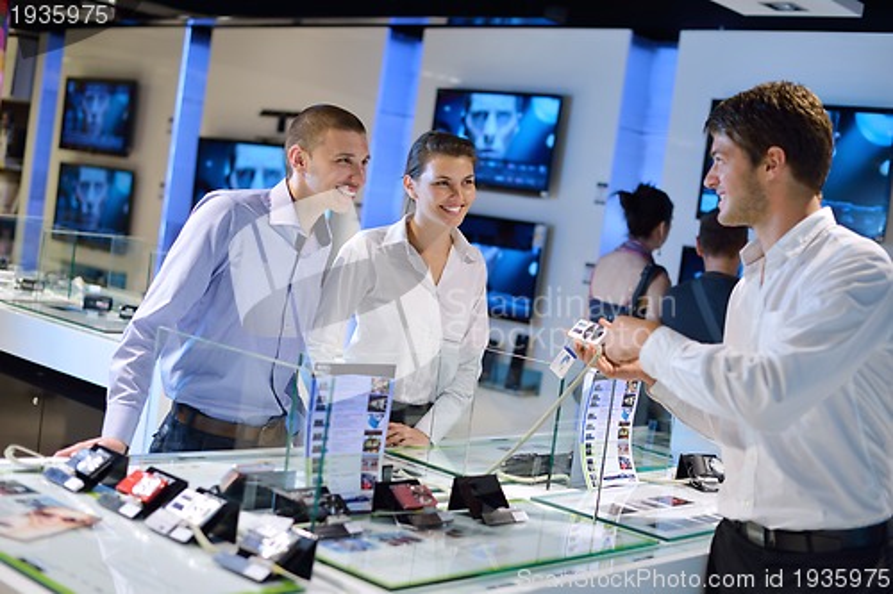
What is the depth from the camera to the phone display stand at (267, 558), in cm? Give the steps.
Edge pixels: (212, 558), (315, 553)
True size parallel to the image plane: about 16.4 cm
Size in the image = sqrt((315 - 212)^2 + (558 - 553)^2) = 103 px
Focal length: about 1160 px
Distance from the camera = focal length * true size / size in the image = 1160 * 16.4 / 103 = 184.7 cm
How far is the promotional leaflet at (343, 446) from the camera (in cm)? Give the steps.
Edge pixels: (355, 363), (350, 512)
True size parallel to the image plane: about 26.7 cm
Size in the image = sqrt((355 - 350)^2 + (512 - 363)^2) = 149 px
Distance from the camera = focal length * true size / size in the image = 1160 * 26.7 / 149 = 207.9 cm
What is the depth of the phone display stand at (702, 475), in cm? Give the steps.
Edge pixels: (675, 474), (724, 474)
True size parallel to the image plane: about 12.7 cm
Size in the image = 724 - 675 = 49 px
Distance from the camera = focal length * true size / size in the image = 1160 * 12.7 / 49 = 300.7 cm
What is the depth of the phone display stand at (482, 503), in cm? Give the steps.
Edge pixels: (450, 510), (520, 510)
True size parallel to the image plane: about 14.3 cm
Size in the image = 520 - 450 = 70 px
Distance from the camera = focal length * true size / size in the image = 1160 * 14.3 / 70 = 237.0 cm
